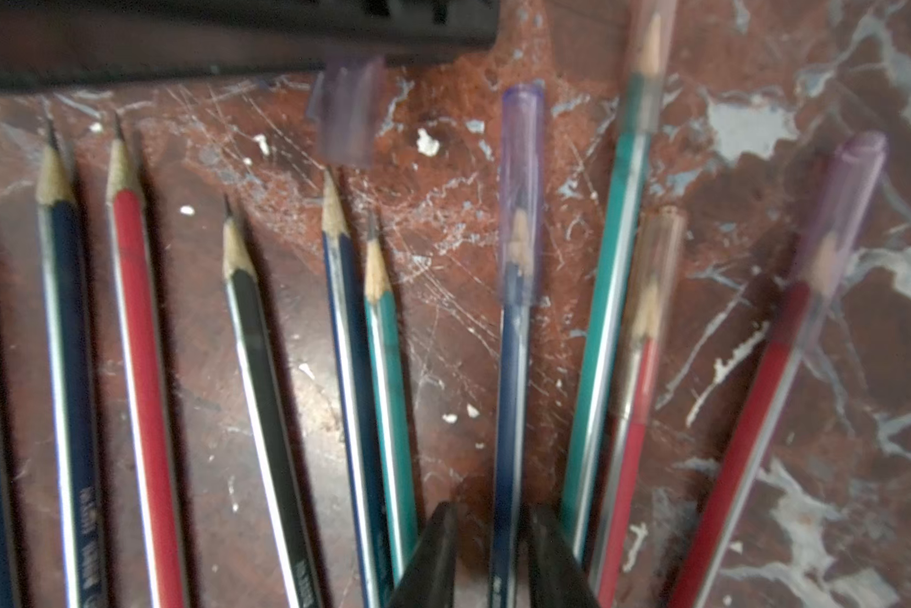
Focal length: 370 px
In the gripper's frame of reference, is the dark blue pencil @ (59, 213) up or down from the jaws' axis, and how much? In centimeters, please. Go 6.6 centimeters up.
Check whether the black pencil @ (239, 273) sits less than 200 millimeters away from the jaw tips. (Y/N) Y.
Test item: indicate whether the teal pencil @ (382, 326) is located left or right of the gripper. Left, no doubt.
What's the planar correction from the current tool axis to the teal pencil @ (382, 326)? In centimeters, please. You'd move 2.8 centimeters left and 4.3 centimeters up.
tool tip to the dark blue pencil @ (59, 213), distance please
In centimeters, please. 13.0 centimeters.
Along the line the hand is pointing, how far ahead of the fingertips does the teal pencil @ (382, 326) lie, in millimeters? The teal pencil @ (382, 326): 18 millimeters.
